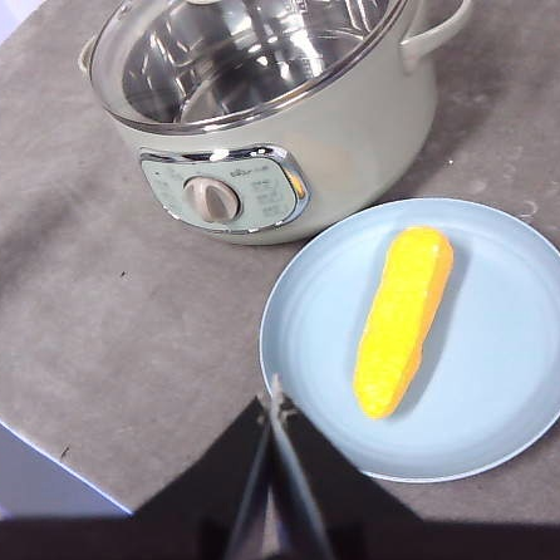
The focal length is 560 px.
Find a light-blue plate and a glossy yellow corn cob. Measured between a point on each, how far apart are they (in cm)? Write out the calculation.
Light-blue plate: pixel (506, 345), depth ≈ 34.9 cm
Glossy yellow corn cob: pixel (417, 269), depth ≈ 35.6 cm
Offset across the image ≈ 7.1 cm
Depth offset = 35.6 - 34.9 = 0.7 cm
Total distance = √(offset across the image² + depth offset²) = √(7.1² + 0.7²) = 7.1 cm
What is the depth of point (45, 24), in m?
0.817
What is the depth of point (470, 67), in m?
0.491
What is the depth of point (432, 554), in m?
0.054
